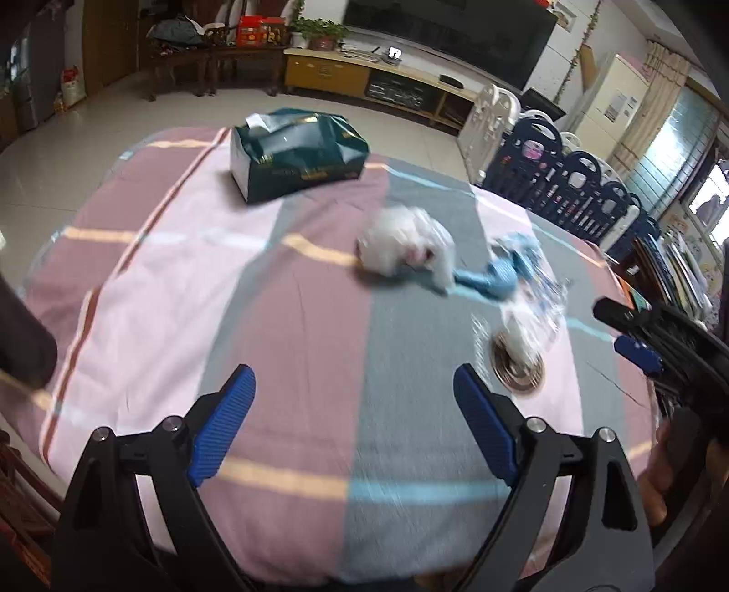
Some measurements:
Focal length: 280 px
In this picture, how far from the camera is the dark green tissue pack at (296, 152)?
About 275 millimetres.

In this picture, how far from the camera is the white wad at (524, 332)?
About 240 millimetres.

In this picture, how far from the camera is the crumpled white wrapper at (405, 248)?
About 244 millimetres.

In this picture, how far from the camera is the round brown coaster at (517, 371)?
About 246 millimetres.

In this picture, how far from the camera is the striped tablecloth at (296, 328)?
About 222 millimetres.

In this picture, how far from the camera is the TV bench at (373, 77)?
About 1613 millimetres.

